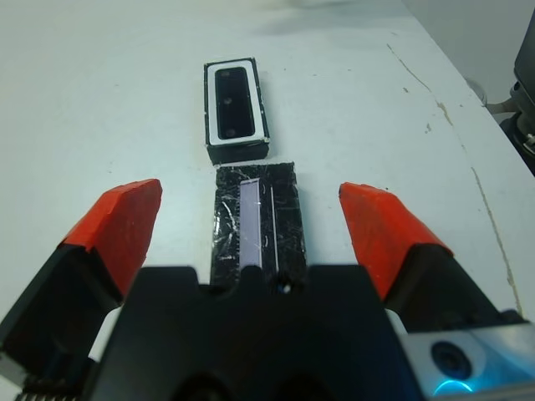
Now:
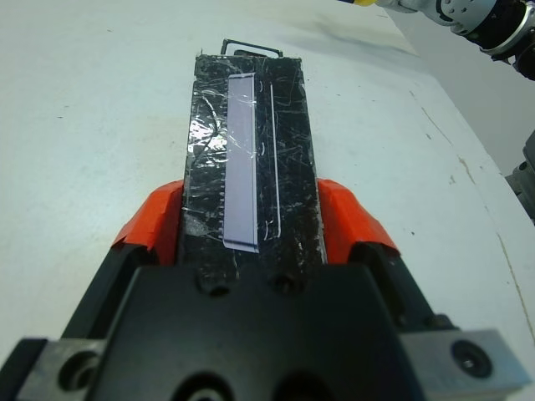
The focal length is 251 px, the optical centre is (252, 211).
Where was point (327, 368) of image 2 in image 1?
on the gripper
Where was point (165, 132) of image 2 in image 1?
[178, 158]
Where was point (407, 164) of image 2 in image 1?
[383, 125]
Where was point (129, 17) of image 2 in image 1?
[125, 61]
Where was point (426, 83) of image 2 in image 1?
[405, 27]
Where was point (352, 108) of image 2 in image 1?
[328, 84]
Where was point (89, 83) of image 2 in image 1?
[115, 135]
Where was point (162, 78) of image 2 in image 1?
[165, 112]
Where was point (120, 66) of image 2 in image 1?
[132, 112]
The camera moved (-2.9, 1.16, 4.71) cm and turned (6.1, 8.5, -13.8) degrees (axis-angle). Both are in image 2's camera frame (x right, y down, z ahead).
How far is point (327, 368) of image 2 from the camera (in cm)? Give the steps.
Match in image 1: it moves with the camera, so can't triangulate
Depth: about 4.2 cm
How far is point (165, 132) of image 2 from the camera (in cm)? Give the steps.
Match in image 1: (178, 158)
Lens distortion: small
With the camera's turn undone = (178, 158) rotated by (-6.1, -8.5, 13.8) degrees = (150, 162)
Parallax in y = 162 - 132 = 30 px
Pixels from centre = 162 - 211 = -49 px
Depth = (focal length * move down - pixels from centre * move ahead) / parallax = (251 * 1.16 - (-49) * 4.71) / 30 = (291.16 - (-230.79)) / 30 = 521.95 / 30 = 17.4 cm
